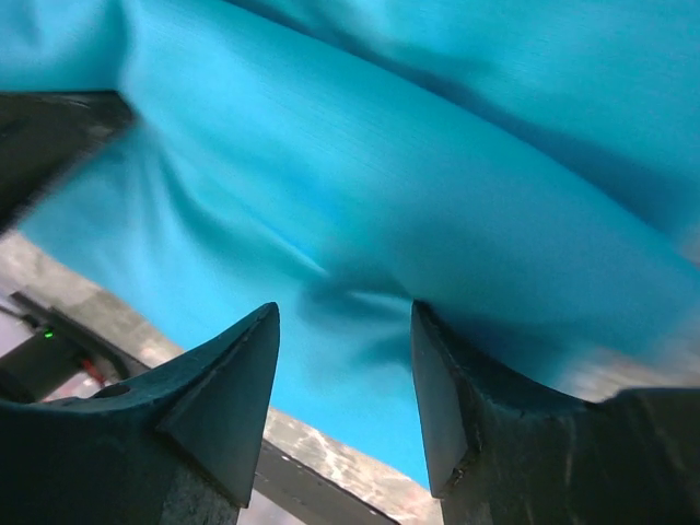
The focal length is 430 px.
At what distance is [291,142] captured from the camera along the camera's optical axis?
118 millimetres

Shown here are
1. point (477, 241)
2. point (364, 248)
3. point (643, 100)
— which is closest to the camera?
point (643, 100)

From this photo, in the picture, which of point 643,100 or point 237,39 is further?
point 237,39

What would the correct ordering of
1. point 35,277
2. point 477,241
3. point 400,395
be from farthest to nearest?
point 35,277 → point 400,395 → point 477,241

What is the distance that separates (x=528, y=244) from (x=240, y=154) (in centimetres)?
8.7

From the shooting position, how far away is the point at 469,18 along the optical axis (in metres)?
0.09

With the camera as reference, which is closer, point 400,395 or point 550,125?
point 550,125

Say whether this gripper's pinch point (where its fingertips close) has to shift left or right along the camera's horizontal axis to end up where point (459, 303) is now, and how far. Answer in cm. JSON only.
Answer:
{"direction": "right", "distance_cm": 3.3}

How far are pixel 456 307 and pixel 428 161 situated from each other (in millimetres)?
42

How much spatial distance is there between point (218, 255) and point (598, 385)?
141 millimetres

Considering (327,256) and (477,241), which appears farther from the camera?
(327,256)

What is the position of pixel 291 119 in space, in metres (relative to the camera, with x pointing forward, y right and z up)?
(0.114, -0.018, 0.037)

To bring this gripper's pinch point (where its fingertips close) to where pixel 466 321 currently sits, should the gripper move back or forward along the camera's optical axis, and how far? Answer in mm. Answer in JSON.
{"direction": "back", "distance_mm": 29}

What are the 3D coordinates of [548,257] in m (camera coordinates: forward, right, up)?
(0.099, 0.044, 0.001)

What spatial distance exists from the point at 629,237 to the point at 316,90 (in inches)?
3.15

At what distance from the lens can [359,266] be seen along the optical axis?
13.4 cm

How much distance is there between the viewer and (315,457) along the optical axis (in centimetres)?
30.5

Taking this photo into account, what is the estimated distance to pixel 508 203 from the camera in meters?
0.10

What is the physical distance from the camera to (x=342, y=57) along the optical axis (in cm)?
10.7

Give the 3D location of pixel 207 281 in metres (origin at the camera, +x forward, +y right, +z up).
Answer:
(0.176, -0.062, -0.009)

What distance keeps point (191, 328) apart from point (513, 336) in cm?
14.8

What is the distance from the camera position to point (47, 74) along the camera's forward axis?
5.82 inches

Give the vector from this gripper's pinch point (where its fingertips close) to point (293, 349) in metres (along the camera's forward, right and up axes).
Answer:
(0.021, -0.020, -0.017)

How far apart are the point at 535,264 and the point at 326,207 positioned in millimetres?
58

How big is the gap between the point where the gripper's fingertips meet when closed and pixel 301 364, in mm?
38

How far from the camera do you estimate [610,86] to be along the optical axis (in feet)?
0.28

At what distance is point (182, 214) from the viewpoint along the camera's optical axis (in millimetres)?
169
